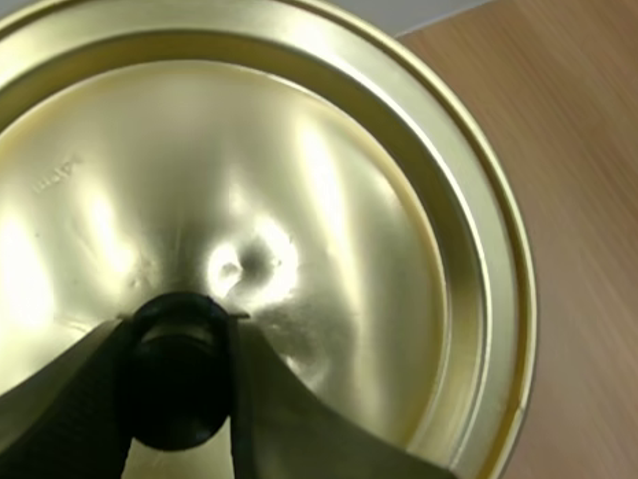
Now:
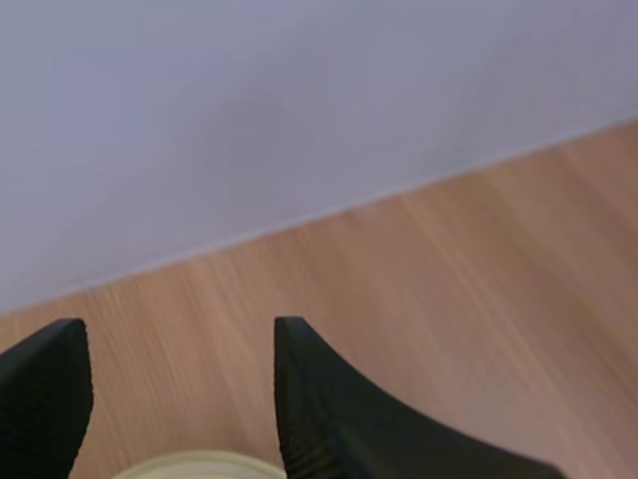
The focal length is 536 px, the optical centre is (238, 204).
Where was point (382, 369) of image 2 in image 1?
hidden
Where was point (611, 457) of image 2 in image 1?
[610, 273]
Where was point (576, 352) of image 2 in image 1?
[590, 180]
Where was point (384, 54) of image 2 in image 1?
out of view
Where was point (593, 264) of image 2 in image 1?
[615, 91]
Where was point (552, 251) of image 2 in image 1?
[575, 81]
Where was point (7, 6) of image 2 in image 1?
out of view
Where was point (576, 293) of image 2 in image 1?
[596, 122]
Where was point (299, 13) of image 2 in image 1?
out of view
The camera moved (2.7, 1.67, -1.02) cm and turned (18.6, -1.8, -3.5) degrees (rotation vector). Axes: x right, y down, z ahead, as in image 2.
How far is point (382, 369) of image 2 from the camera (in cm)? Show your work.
In image 1: hidden, so can't triangulate
Depth by eye ≈ 35.8 cm
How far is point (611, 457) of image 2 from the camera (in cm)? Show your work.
In image 1: (610, 273)
Lens distortion: small
Without the rotation = (610, 273) rotated by (-18.6, 1.8, 3.5) degrees = (668, 497)
Disparity in x = 668 − 611 = 57 px
Pixels from centre = 668 − 238 = 430 px
Depth = (focal length × move right − pixels from centre × move ahead) ÷ disparity = (536 × 2.7 − 430 × (-1.02)) ÷ 57 = (1447.2 − (-438.6)) ÷ 57 = 1885.8 ÷ 57 = 33.1 cm
